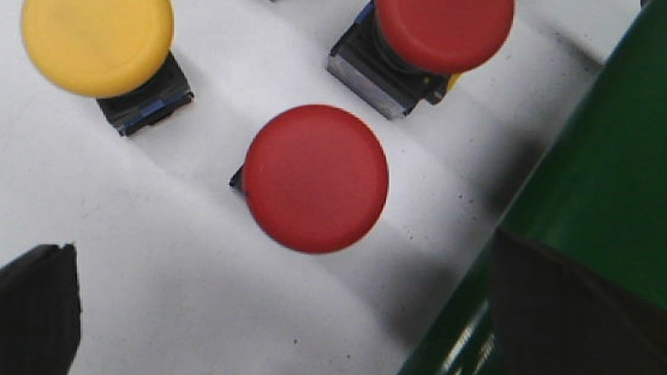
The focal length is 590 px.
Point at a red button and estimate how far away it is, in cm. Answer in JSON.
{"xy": [315, 172], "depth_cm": 15.1}
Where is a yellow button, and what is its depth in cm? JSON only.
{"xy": [96, 21], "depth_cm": 15.1}
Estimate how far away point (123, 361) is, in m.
0.213
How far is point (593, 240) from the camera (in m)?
0.162
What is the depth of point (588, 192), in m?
0.164
